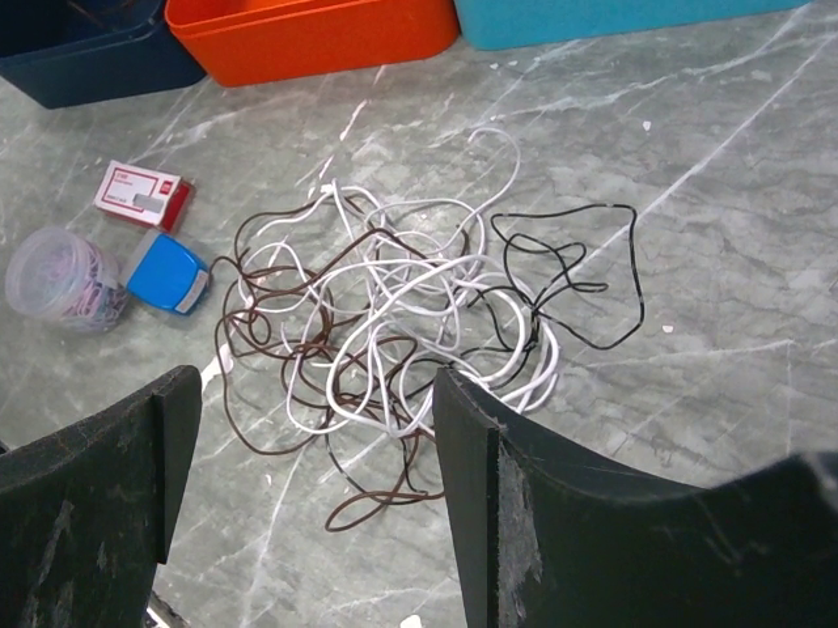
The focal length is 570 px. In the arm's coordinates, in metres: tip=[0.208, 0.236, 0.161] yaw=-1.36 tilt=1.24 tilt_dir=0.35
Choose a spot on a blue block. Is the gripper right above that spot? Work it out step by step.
Blue block: pixel (165, 272)
Going straight down, the gripper lands at: (441, 444)
Offset right in the picture ≈ -0.163 m
Offset up in the picture ≈ 0.109 m
Picture right, in the arm's axes = (cos(yaw), sin(yaw)) = (cos(-1.36), sin(-1.36)) = (0.209, -0.978)
Picture up, in the arm's axes = (-sin(yaw), cos(yaw)) = (0.978, 0.209)
Move = offset right × picture right + offset up × picture up = -0.163 × (0.209, -0.978) + 0.109 × (0.978, 0.209) = (0.073, 0.182) m
New position = tip + move = (0.208, 0.236) + (0.073, 0.182) = (0.281, 0.418) m
Length of the move = √(0.073² + 0.182²) = 0.196 m
Lined up (within 0.02 m)? 0.196 ≥ 0.02, so no
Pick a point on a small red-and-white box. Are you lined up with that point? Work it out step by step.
Small red-and-white box: pixel (143, 194)
Going straight down, the gripper lands at: (441, 444)
Offset right in the picture ≈ -0.192 m
Offset up in the picture ≈ 0.175 m
Picture right, in the arm's axes = (cos(yaw), sin(yaw)) = (cos(-1.36), sin(-1.36)) = (0.209, -0.978)
Picture up, in the arm's axes = (-sin(yaw), cos(yaw)) = (0.978, 0.209)
Move = offset right × picture right + offset up × picture up = -0.192 × (0.209, -0.978) + 0.175 × (0.978, 0.209) = (0.131, 0.224) m
New position = tip + move = (0.208, 0.236) + (0.131, 0.224) = (0.339, 0.460) m
Length of the move = √(0.131² + 0.224²) = 0.259 m
Lined up (within 0.02 m)? 0.259 ≥ 0.02, so no
